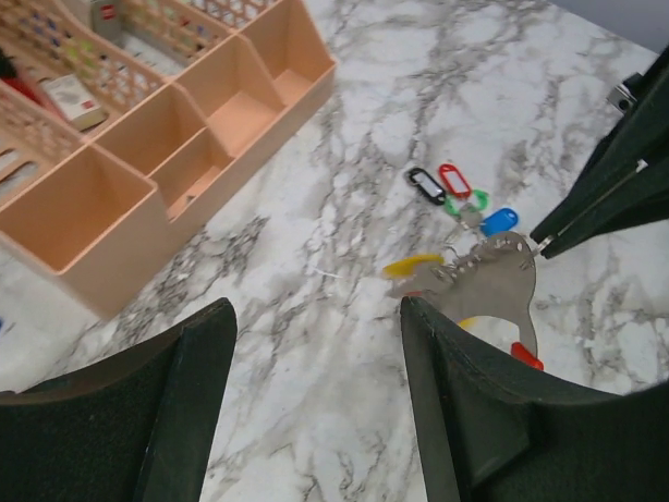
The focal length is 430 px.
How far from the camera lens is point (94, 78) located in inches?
15.67

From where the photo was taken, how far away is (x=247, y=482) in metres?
0.290

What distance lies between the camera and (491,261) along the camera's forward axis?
0.686 feet

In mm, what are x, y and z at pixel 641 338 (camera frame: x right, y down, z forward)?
(281, 80, 383)

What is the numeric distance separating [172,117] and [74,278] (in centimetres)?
15.7

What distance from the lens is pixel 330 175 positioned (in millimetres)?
422

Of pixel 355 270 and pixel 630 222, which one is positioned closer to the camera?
pixel 630 222

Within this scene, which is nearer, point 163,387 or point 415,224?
point 163,387

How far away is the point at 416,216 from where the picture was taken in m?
0.413

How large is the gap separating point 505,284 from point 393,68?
0.385 m

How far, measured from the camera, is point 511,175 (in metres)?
0.454

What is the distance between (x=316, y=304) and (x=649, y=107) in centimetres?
25.8

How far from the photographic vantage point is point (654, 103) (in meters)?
0.164

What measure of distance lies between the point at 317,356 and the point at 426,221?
0.554ft

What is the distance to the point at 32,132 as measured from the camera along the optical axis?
35.4 centimetres

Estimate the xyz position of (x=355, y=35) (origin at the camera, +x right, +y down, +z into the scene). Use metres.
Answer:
(0.027, -0.268, 0.530)

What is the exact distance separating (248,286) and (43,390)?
11.31 inches

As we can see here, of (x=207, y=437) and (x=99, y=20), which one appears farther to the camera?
(x=99, y=20)

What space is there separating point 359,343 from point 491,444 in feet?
0.936

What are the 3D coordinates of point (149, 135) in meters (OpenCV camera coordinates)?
(-0.148, -0.092, 0.342)

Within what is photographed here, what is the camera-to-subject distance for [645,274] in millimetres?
417

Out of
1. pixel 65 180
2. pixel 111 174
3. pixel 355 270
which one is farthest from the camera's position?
pixel 355 270

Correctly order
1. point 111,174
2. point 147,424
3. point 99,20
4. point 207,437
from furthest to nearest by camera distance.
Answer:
point 99,20 > point 111,174 > point 207,437 > point 147,424
